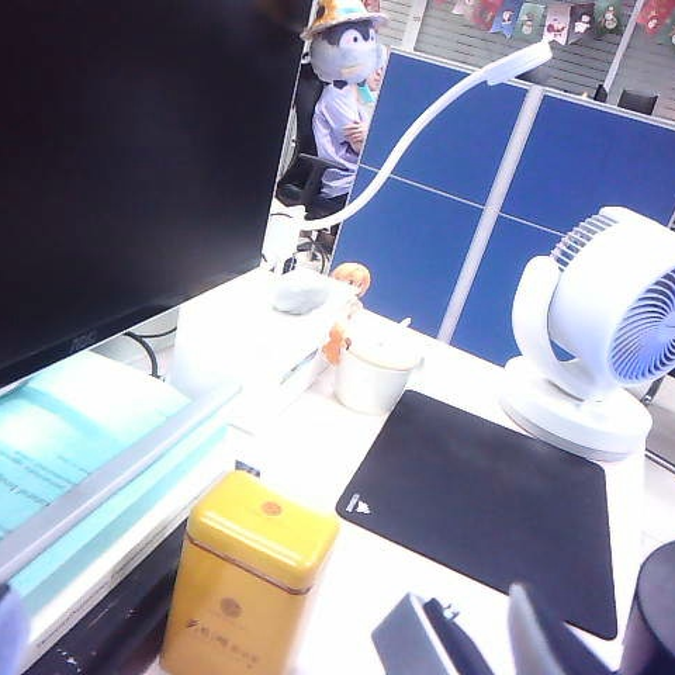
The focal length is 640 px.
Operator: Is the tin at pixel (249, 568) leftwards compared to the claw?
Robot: yes
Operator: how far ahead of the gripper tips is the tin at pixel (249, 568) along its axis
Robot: 0.197 metres
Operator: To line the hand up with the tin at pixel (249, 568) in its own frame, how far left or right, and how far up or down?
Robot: left by 0.036 metres and down by 0.219 metres
